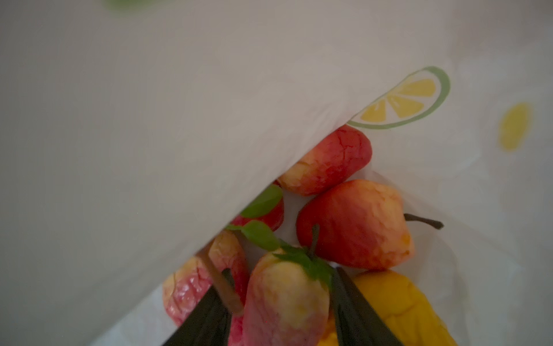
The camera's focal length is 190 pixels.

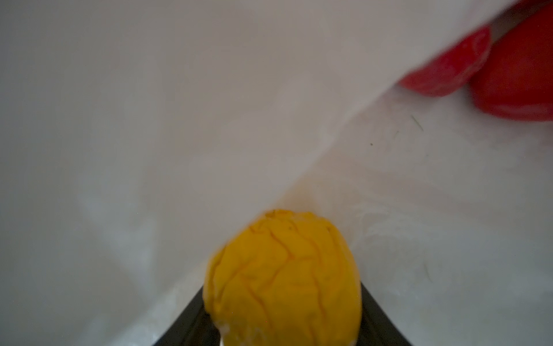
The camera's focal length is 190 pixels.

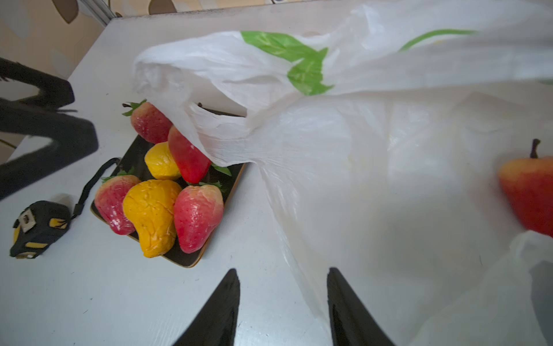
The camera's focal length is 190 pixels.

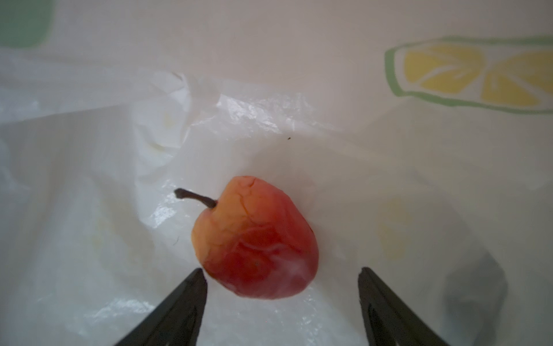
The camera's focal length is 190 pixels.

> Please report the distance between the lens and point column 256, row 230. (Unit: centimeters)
8.8
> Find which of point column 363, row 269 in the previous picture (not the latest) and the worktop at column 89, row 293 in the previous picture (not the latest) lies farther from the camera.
worktop at column 89, row 293 in the previous picture (not the latest)
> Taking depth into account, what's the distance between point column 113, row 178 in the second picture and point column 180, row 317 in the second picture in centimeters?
12.9
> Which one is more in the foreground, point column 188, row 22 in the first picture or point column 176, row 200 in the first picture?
point column 176, row 200 in the first picture
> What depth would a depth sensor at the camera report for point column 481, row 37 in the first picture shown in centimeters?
19.0
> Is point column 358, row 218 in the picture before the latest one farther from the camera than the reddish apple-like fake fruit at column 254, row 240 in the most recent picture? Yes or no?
yes
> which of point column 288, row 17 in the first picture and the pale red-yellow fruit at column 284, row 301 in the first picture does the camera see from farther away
point column 288, row 17 in the first picture
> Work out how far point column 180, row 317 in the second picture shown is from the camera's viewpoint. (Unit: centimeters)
6.4
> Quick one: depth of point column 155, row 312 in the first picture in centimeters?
14.9
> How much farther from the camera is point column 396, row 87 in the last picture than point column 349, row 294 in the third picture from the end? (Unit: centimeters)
8.8
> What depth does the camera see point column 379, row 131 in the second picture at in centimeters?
10.8
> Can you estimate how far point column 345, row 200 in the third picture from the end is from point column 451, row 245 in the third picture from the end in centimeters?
5.5
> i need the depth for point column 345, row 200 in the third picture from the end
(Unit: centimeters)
11.1
